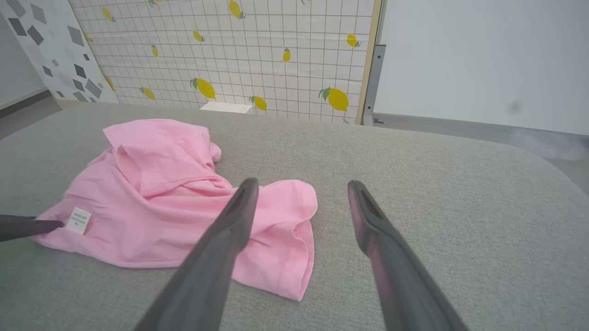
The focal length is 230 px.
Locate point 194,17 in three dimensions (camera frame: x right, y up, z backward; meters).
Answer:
(-0.372, 0.543, -0.828)

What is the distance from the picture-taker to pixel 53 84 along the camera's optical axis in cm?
126.4

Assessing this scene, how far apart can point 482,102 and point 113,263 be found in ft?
3.895

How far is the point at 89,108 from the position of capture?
1.722 feet

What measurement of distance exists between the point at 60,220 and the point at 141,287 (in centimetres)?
14.0

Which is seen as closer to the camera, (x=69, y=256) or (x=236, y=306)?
(x=236, y=306)

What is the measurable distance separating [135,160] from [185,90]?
3.030 feet

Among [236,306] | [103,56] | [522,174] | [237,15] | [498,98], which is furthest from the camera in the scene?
[103,56]

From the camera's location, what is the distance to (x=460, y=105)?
915mm

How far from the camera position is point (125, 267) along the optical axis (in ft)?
0.706

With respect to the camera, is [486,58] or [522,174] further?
[486,58]

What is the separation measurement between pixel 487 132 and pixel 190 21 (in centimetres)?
128.2

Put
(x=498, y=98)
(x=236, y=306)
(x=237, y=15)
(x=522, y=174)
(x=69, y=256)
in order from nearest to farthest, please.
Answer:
(x=236, y=306), (x=69, y=256), (x=522, y=174), (x=237, y=15), (x=498, y=98)

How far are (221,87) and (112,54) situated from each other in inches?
21.81

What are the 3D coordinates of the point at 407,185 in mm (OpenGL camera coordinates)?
(144, -27, -290)

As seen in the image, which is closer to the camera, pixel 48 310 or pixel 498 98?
pixel 48 310

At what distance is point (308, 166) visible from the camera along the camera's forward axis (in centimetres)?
32.0

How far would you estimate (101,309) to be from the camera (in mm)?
190

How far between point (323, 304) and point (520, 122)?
1.168m

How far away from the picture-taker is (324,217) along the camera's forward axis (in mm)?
251

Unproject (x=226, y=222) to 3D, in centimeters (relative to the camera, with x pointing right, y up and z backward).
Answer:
(-2.4, -2.1, -8.0)

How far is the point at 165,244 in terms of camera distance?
0.213 m

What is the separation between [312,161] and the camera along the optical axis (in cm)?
32.8
